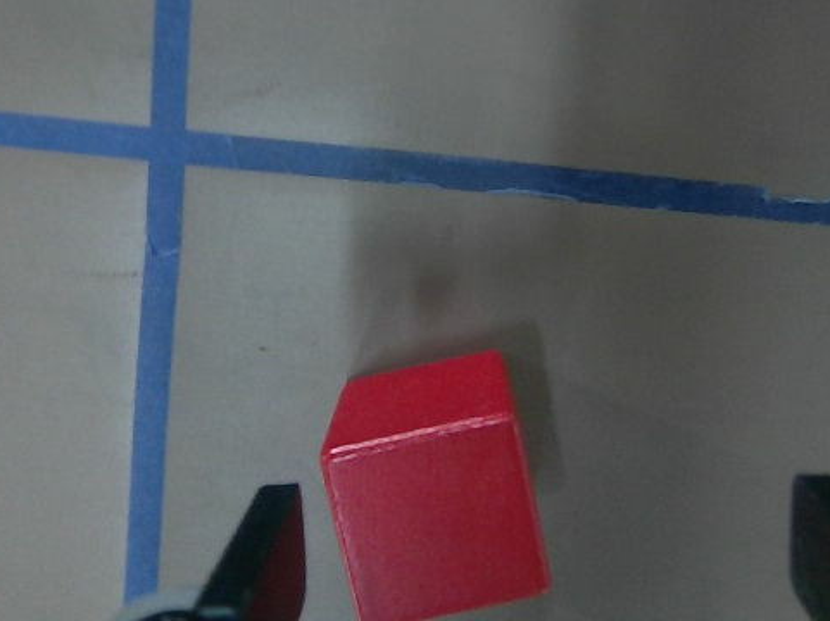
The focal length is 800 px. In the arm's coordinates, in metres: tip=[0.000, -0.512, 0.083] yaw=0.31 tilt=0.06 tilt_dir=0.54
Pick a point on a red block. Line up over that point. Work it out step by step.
Red block: at (423, 456)
Going straight down, the gripper lands at: (523, 430)
Gap right in the picture ~ -0.024 m
Gap up in the picture ~ -0.006 m
Picture right, in the arm's axes = (cos(yaw), sin(yaw)) = (cos(0.31), sin(0.31)) = (0.952, 0.305)
Picture up, in the arm's axes = (-sin(yaw), cos(yaw)) = (-0.305, 0.952)
Move = gap right * picture right + gap up * picture up = -0.024 * (0.952, 0.305) + (-0.006) * (-0.305, 0.952) = (-0.021, -0.013) m
Target = tip + move = (0.000, -0.512) + (-0.021, -0.013) = (-0.021, -0.525) m
Distance to move = sqrt((-0.021)**2 + (-0.013)**2) = 0.025 m
Lined up before the move (within 0.02 m)? 0.025 >= 0.02, so no
